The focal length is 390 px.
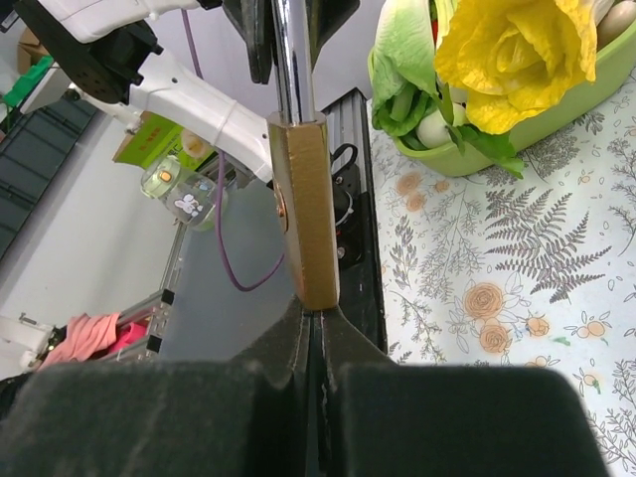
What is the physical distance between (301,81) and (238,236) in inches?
28.31

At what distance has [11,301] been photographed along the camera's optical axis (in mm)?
1882

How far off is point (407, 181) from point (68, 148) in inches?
94.52

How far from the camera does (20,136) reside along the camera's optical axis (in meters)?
2.114

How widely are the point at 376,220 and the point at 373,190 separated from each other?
0.062 metres

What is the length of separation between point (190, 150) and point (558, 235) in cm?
88.2

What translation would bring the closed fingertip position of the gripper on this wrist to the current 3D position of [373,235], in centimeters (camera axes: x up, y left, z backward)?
(3.0, -7.9, -40.7)

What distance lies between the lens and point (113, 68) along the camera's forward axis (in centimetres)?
41.0

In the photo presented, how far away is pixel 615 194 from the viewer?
0.362 meters

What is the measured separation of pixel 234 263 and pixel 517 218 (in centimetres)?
51.1

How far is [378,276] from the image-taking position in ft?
1.663

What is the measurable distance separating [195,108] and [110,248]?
2155 millimetres

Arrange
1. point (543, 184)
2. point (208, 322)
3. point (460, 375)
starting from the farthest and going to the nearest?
point (208, 322) > point (543, 184) > point (460, 375)

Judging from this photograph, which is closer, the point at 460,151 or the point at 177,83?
the point at 460,151

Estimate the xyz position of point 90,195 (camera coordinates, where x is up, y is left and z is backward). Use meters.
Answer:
(0.283, 1.355, -2.307)

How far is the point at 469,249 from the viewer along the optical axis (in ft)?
1.423

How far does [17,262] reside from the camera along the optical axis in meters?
1.944

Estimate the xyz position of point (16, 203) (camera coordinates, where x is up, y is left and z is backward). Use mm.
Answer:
(207, 1574, -2012)

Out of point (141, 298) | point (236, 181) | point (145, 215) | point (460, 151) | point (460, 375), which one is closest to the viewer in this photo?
point (460, 375)

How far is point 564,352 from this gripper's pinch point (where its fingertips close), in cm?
28.3

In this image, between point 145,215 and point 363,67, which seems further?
point 145,215

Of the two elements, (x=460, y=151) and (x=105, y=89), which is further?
(x=105, y=89)

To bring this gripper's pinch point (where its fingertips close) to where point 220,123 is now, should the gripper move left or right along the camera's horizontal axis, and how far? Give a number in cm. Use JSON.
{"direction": "left", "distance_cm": 11.6}

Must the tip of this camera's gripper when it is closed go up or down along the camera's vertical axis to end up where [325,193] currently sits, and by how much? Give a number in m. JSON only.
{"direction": "up", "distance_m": 0.032}

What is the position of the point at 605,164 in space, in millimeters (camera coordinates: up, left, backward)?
(78, -284, -382)

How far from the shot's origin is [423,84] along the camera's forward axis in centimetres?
42.3

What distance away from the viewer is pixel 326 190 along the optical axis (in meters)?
0.105
